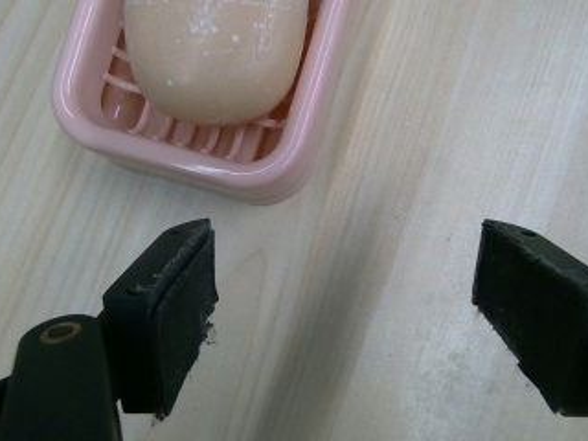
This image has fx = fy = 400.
1. Estimate depth: the spot at x=399, y=63. Roughly is fine. Reply in plain English.
Estimated at 6 inches.
2. Tell me the distance between the camera and the pink soap dish seen at x=197, y=166. Roughly is fine. Reply in plain English.
About 5 inches from the camera.
3. How far does the spot at x=236, y=118 lie from the point of view of this shot? Roughly is fine. Reply in plain English.
The spot at x=236, y=118 sits about 5 inches away.
